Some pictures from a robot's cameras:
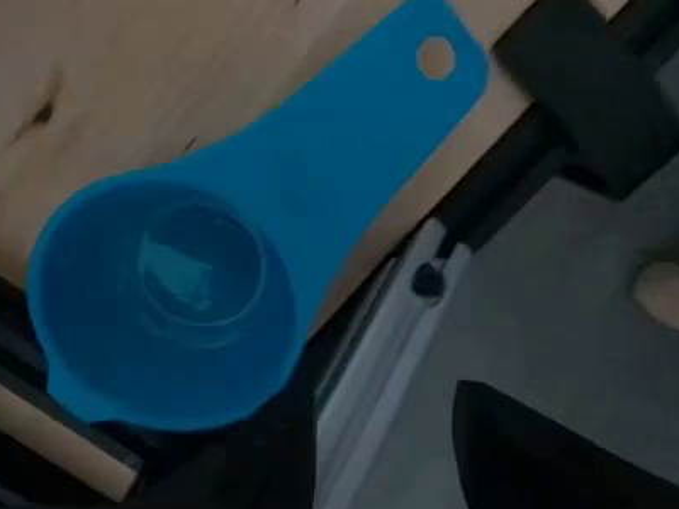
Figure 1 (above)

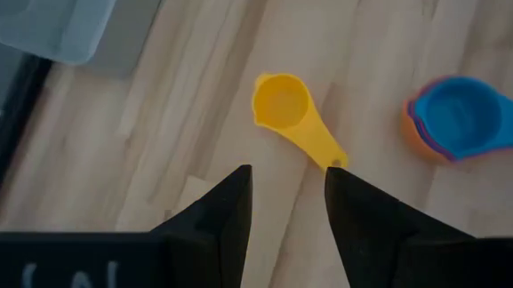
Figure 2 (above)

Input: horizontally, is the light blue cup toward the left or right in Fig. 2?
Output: Right
